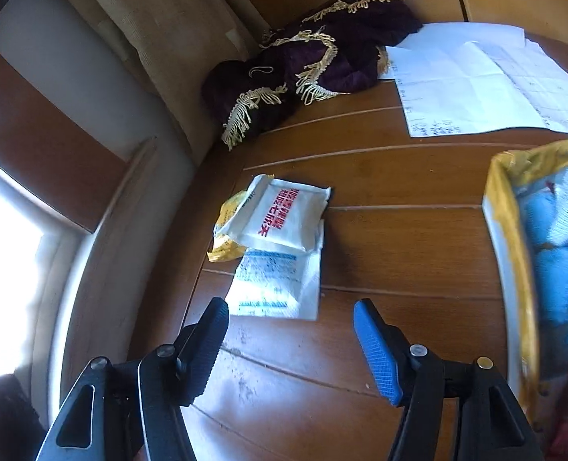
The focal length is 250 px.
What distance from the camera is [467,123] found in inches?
6.28

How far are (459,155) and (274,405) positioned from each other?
0.232m

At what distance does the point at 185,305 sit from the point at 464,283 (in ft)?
0.782

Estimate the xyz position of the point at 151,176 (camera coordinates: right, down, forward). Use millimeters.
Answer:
(-183, -75, 299)

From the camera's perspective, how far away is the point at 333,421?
11.4 centimetres

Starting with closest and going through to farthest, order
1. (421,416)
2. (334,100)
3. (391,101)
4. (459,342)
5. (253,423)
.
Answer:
(421,416), (459,342), (253,423), (391,101), (334,100)

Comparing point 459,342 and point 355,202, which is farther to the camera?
point 355,202

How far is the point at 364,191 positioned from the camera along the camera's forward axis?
18.5cm

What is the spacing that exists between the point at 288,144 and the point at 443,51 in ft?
0.872

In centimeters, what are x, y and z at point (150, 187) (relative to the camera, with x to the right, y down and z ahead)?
(-18.4, -6.0, 30.2)

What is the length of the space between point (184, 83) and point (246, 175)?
16.2cm

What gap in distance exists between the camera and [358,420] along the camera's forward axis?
0.353 feet

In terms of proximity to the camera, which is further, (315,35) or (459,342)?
(315,35)

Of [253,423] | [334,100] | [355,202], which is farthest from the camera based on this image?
[334,100]

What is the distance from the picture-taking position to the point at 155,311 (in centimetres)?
24.9

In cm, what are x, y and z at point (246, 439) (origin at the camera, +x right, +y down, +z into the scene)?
(-2.8, 15.2, 12.9)

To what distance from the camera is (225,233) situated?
0.550 ft

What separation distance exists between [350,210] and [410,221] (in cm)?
4.8

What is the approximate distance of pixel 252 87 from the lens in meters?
0.269

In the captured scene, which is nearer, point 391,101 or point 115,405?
point 115,405

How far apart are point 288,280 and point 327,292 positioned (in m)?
0.036

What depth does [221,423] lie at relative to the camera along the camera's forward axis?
14.5cm

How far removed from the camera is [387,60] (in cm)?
25.7
